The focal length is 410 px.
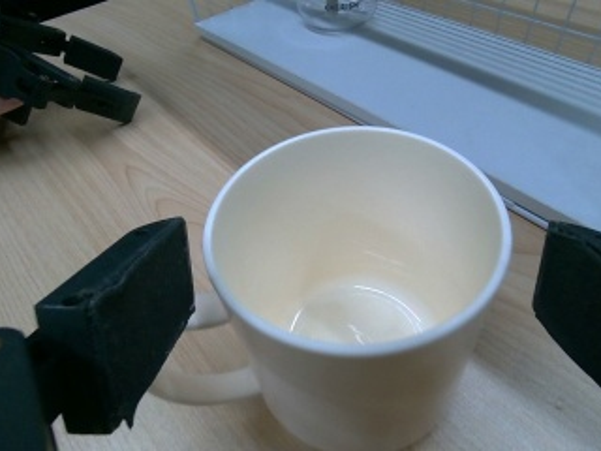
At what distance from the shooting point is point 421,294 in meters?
0.173

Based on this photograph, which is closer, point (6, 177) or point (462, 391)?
point (462, 391)

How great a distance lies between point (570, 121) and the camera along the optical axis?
0.795 ft

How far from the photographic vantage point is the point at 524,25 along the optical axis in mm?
364

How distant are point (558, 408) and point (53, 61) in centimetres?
46.1

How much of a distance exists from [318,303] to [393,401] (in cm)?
8.3

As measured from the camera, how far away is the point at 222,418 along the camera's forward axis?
168 millimetres

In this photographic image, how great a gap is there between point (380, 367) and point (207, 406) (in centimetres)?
10.8

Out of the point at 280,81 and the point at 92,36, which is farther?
the point at 92,36

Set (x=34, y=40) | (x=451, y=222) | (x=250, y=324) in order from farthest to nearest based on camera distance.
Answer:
(x=34, y=40) → (x=451, y=222) → (x=250, y=324)

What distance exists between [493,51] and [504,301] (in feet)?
0.708

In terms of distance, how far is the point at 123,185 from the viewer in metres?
0.275

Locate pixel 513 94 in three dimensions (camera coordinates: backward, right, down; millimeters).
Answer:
(-266, 145, -89)

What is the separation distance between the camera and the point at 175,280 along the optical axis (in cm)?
8.8

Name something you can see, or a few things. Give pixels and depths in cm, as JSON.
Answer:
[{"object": "mug", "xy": [359, 282], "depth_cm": 18.9}]

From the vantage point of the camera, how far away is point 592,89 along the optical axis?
0.855ft

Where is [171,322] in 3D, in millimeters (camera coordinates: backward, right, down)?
(-87, -27, 20)

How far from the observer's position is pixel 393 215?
0.527 ft
